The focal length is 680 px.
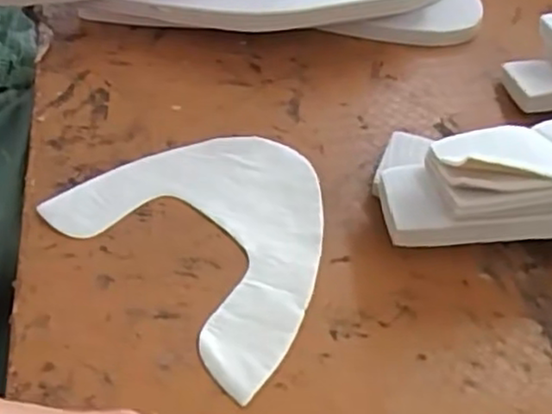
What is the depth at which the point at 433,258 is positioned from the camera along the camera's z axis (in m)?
0.479

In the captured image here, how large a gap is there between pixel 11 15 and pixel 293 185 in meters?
0.398

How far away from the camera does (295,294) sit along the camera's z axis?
44.5 cm

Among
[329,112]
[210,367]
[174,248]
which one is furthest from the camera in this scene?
[329,112]

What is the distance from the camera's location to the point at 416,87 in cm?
58.3

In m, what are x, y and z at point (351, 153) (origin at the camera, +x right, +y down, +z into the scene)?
(0.056, -0.042, 0.527)

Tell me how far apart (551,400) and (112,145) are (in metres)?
0.331

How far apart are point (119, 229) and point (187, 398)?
0.405ft

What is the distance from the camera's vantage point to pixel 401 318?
44.6 cm

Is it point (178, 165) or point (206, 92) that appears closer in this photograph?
point (178, 165)

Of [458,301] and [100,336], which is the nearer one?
[100,336]

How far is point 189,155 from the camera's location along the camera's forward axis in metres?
0.506

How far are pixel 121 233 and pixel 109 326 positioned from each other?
6.8cm

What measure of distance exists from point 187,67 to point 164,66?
2.0 cm

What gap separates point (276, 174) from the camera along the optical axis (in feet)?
1.654

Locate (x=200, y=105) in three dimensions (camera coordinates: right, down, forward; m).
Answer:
(-0.062, -0.083, 0.541)

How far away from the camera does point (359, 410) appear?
1.335ft

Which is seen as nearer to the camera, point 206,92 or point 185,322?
point 185,322

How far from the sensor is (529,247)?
485mm

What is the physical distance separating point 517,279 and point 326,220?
0.421 ft

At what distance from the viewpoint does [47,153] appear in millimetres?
493

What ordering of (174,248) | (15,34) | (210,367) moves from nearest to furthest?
1. (210,367)
2. (174,248)
3. (15,34)

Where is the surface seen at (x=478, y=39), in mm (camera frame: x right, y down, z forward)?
(183, -155, 627)
